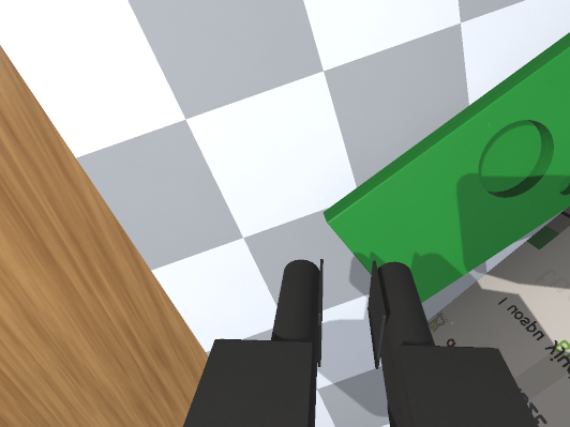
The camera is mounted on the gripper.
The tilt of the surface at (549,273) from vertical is 0°.
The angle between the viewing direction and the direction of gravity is 25°.
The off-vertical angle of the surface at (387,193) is 90°.
